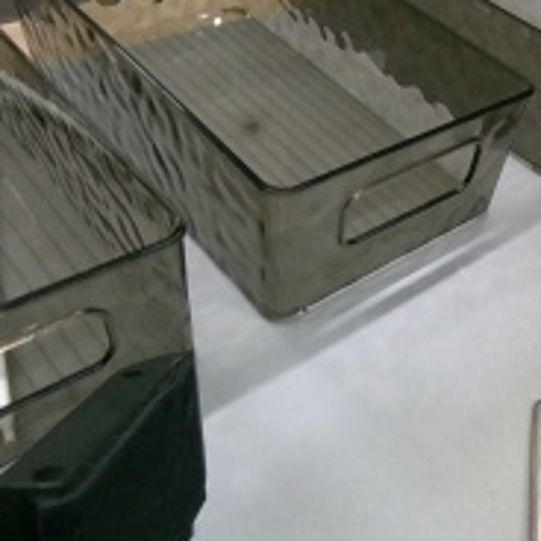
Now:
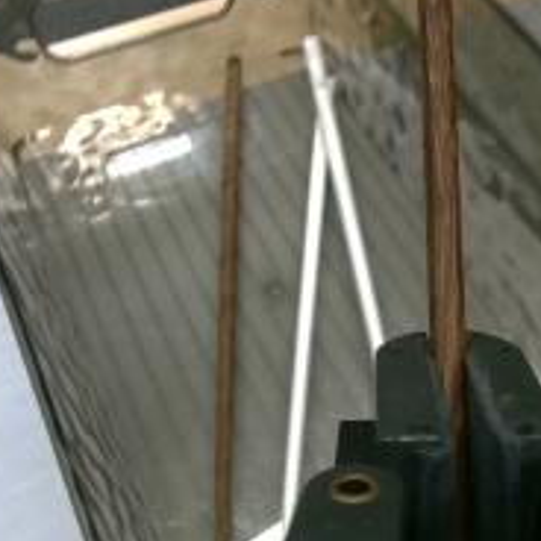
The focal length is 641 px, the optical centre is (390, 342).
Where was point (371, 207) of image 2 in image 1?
[7, 184]
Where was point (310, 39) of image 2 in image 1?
out of view
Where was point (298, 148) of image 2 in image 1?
out of view
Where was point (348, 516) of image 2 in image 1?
on the gripper
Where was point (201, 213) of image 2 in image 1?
out of view
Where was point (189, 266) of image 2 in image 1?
out of view
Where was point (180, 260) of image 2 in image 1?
out of view
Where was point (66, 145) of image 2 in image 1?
out of view
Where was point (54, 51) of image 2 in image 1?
out of view
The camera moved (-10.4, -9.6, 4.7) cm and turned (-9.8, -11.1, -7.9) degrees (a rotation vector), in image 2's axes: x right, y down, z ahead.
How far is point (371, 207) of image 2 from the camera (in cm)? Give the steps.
Same point in image 1: (7, 184)
Lens distortion: small
Corrected for the turn = (7, 184) rotated by (9.8, 11.1, 7.9) degrees = (173, 39)
Parallax in x = 173 − 371 = -198 px
Pixels from centre = 173 − 390 = -217 px
Depth = (focal length × move right − pixels from centre × move ahead) ÷ parallax = (641 × (-10.4) − (-217) × 4.7) ÷ (-198) = (-6666.4 − (-1019.9)) ÷ (-198) = -5646.5 ÷ (-198) = 28.5 cm
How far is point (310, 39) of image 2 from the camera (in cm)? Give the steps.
Same point in image 1: out of view, so can't triangulate
Depth by eye ≈ 30.3 cm
